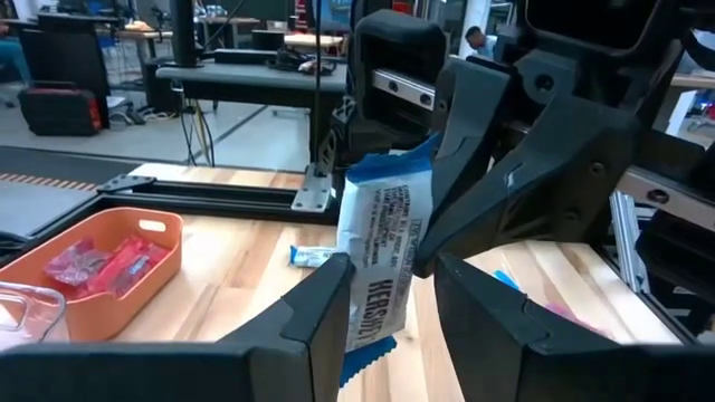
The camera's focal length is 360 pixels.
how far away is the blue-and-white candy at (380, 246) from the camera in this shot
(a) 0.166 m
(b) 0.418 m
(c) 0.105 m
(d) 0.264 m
c
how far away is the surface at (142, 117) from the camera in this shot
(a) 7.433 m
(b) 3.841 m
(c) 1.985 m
b
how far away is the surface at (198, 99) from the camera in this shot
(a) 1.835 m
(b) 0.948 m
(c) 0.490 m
b
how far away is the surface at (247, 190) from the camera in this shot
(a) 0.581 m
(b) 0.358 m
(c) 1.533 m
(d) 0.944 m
a
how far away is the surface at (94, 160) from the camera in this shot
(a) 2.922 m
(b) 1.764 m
a
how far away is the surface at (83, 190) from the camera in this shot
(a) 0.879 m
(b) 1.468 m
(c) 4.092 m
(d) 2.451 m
d
